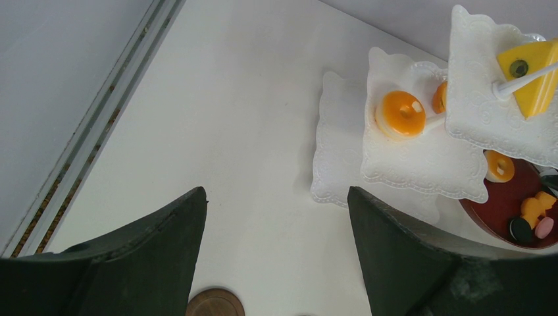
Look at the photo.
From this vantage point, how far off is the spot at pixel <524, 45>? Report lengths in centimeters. 27.5 cm
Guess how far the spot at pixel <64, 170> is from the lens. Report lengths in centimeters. 43.7 cm
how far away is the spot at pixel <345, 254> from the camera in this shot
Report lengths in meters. 0.470 m
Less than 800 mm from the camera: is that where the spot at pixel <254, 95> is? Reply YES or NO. YES
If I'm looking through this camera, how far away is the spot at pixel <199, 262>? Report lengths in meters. 0.418 m
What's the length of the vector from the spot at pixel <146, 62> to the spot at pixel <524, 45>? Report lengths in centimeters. 51.8 cm
